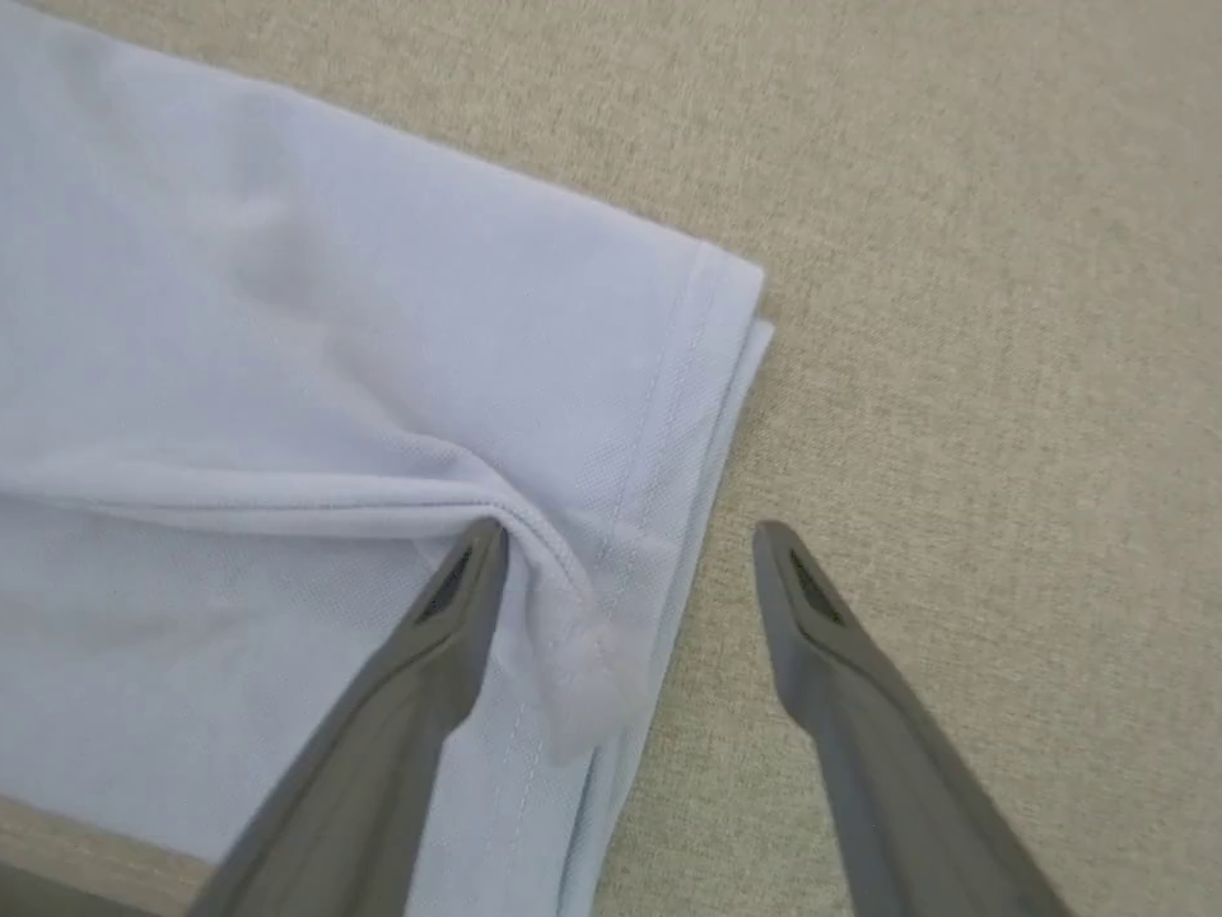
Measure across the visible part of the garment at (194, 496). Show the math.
Real span: about 17.1 cm
Endpoints: (92, 823), (317, 102)
Span in the image = sqrt((317 - 92)^2 + (823 - 102)^2) = 755 px
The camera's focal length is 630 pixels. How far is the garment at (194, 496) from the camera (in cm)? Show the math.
Distance = focal length * real span / span in the image = 630 * 17.1 / 755 = 14.3 cm
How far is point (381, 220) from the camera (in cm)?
14.9
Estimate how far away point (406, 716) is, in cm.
7.1
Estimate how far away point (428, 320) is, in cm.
14.6
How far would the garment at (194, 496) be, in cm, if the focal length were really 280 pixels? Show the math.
Distance = focal length * real span / span in the image = 280 * 17.1 / 755 = 6.3 cm
